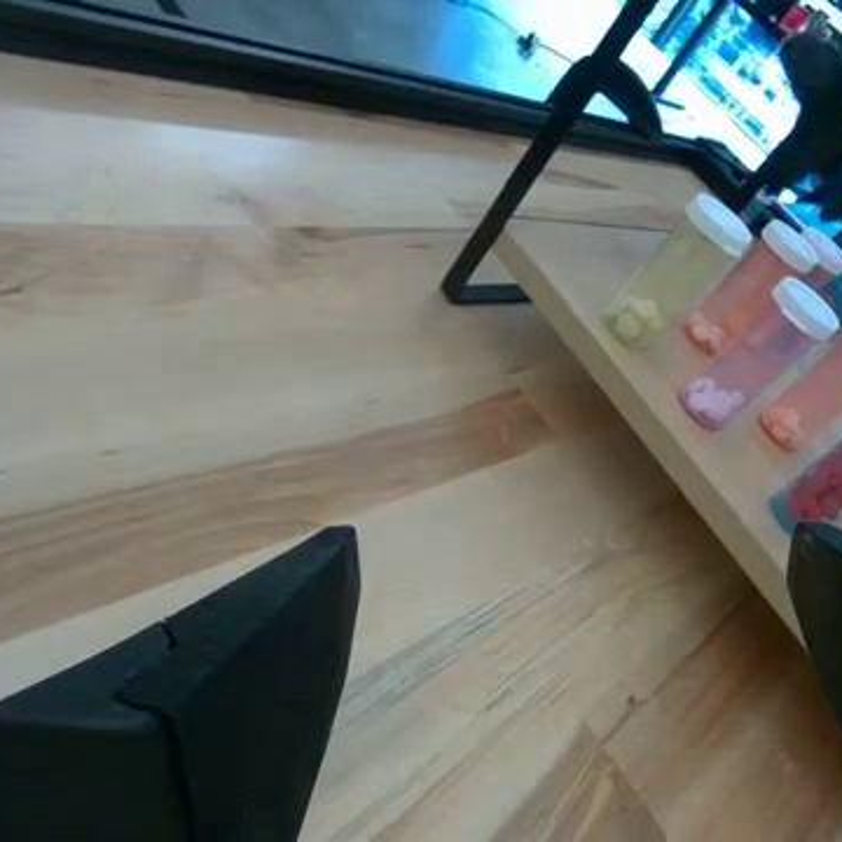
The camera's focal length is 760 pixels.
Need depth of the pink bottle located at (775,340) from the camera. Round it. 28cm
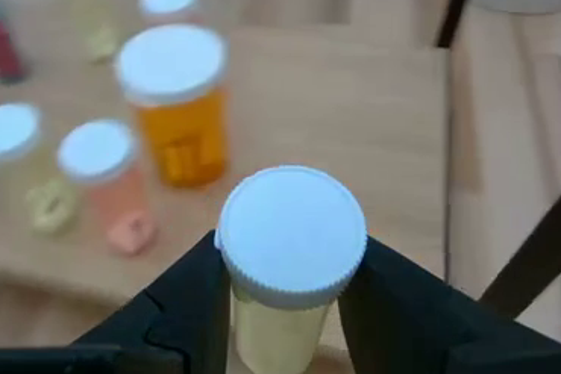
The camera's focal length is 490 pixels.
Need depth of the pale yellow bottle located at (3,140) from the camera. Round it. 18cm
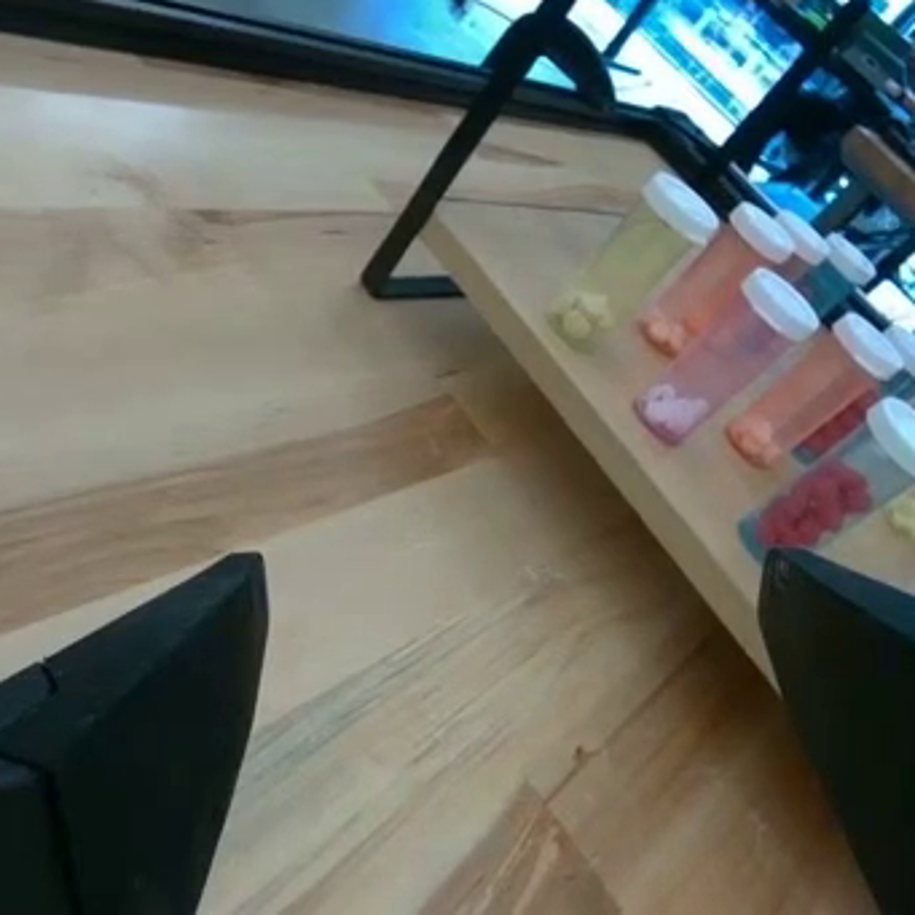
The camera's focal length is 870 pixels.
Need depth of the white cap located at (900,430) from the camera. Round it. 25cm
